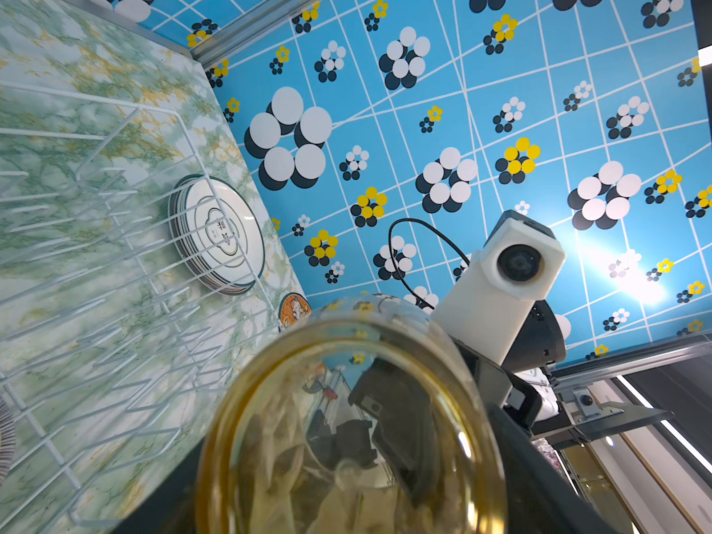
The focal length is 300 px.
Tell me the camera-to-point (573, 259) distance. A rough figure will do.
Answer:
70 cm
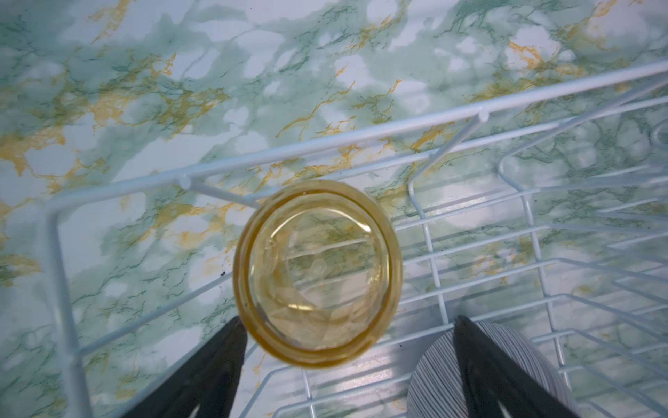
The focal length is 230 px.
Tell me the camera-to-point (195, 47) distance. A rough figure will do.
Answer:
20 cm
